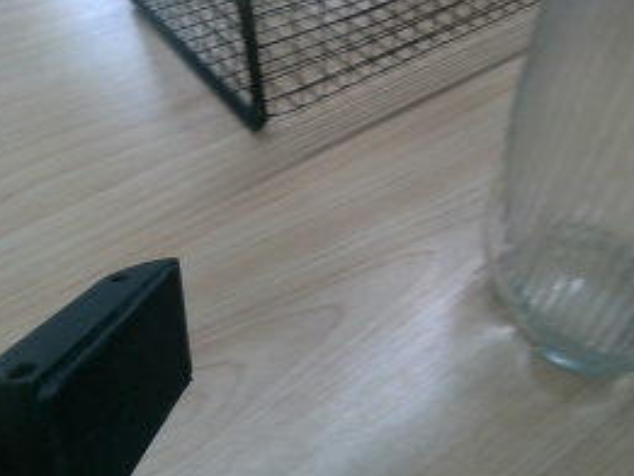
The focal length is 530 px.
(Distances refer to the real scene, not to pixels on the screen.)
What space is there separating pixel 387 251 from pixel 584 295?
0.081 metres

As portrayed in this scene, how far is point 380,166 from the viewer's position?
218 millimetres

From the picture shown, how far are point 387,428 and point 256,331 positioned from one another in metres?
0.053

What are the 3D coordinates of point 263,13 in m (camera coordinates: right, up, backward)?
(-0.028, 0.121, -0.292)

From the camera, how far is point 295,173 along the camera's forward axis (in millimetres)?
218

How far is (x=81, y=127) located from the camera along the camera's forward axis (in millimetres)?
244

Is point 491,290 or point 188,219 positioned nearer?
point 491,290

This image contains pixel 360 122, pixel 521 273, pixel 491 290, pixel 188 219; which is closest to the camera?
pixel 521 273

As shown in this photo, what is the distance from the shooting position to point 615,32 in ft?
0.271

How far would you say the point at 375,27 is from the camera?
0.926ft

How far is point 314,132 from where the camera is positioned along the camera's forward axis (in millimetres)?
233

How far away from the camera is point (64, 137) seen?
0.241 metres

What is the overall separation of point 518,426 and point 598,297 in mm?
52

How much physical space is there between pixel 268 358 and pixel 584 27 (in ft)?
0.414

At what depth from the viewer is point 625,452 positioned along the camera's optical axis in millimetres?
140

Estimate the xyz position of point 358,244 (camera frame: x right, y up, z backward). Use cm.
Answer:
(1.6, -0.2, -19.4)

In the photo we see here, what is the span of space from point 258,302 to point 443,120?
0.119 m

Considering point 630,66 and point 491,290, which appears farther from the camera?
point 491,290

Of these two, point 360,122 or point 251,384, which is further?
point 360,122

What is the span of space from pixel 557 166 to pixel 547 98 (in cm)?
1.4

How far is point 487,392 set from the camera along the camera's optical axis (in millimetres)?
155

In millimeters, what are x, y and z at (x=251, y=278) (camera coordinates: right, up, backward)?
(-22, -14, -188)

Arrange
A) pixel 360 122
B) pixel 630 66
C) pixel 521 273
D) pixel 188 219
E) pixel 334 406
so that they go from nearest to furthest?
pixel 630 66, pixel 521 273, pixel 334 406, pixel 188 219, pixel 360 122
